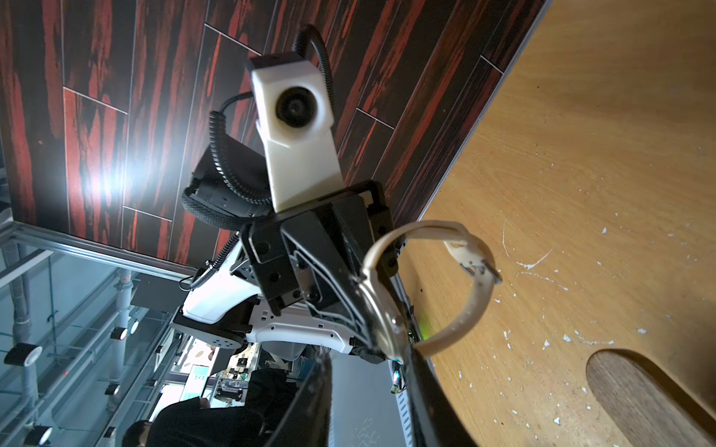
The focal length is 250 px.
Input: I'm wondering how far the surface at (71, 63) is from the surface at (199, 243). A rough figure will do.
Output: 44 centimetres
Input: which one closer to camera, the surface at (199, 243) or the surface at (640, 381)?
Output: the surface at (640, 381)
Input: When you look at this photo, can you tell me which of the two, the surface at (344, 97) or the surface at (542, 95), is positioned farther away from the camera that took it?
Output: the surface at (344, 97)
Input: Along the viewing direction, how far away is the surface at (429, 45)? A rough figure will do.
Output: 56 centimetres
Input: Pick the farther one: the surface at (646, 389) or the surface at (71, 63).
Output: the surface at (71, 63)
Input: Distance from the surface at (429, 45) to the surface at (542, 95)? A rough figure will do.
Output: 26 centimetres
